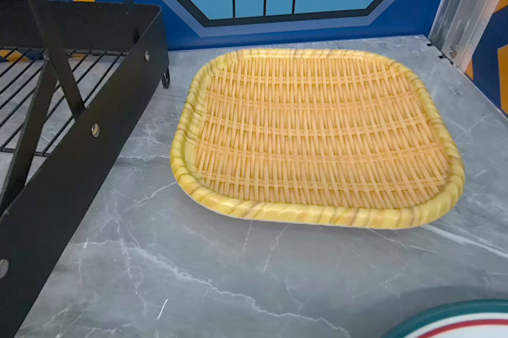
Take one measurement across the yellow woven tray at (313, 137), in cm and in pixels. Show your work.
Actual size ≈ 20.1 cm
Edge pixels: (178, 126), (455, 145)
Size in pixels = √((455 - 178)² + (145 - 126)²) = 278 px
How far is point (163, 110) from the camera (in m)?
0.326
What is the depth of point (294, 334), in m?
0.185
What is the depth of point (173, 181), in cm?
26.3
